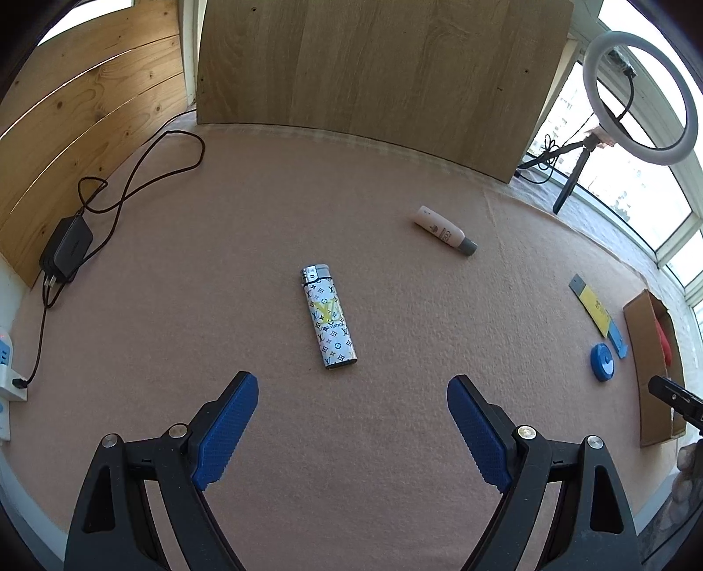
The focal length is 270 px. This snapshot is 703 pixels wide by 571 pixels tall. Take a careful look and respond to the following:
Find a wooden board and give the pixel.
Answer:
(374, 66)

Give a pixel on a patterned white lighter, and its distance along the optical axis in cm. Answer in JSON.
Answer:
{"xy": [328, 315], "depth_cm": 19.3}

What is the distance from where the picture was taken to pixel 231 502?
124mm

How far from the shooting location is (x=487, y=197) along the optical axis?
339 millimetres

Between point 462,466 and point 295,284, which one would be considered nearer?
point 462,466

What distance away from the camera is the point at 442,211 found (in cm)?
29.7

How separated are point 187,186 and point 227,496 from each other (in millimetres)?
310

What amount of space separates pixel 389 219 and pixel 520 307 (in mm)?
168

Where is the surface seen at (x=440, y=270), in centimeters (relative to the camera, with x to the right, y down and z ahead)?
(8.3, -2.8, 24.8)

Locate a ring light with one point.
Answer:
(639,95)

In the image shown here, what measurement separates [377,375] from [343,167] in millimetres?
252

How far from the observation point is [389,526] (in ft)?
0.43

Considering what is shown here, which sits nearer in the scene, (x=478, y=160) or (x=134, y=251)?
(x=134, y=251)

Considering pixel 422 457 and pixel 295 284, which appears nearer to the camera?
pixel 422 457

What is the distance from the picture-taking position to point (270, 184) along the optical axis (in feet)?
0.89

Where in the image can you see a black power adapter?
(66, 246)

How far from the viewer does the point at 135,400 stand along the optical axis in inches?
5.52

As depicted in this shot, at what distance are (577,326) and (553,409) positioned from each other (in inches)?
5.06

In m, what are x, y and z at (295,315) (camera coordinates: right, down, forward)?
(-0.043, 0.012, 0.200)

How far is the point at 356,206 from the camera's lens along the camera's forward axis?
27.3cm

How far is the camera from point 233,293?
7.83 inches

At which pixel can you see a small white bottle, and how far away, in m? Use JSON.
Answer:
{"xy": [444, 229], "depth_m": 0.257}
